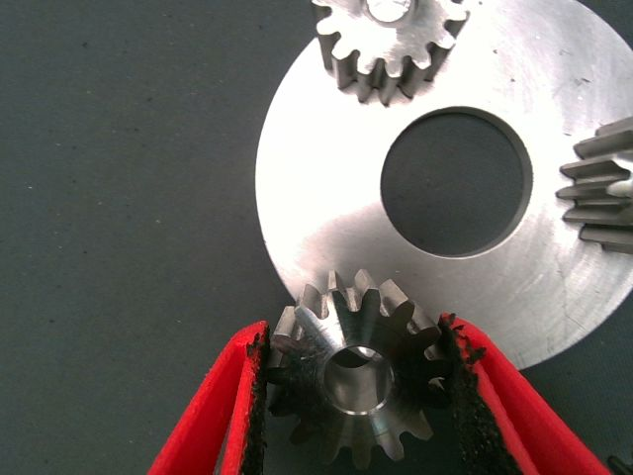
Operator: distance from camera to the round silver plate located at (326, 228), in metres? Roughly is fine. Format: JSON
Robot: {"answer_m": 0.13}
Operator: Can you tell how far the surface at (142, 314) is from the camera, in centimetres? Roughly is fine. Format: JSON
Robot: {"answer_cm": 15}
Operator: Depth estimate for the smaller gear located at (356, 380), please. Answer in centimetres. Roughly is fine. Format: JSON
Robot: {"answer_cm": 9}
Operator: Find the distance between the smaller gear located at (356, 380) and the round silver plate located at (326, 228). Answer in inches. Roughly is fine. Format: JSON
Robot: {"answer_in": 2}
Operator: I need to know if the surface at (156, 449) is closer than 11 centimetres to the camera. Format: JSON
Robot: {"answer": false}
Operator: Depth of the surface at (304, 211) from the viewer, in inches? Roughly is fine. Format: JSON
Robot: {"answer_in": 5}
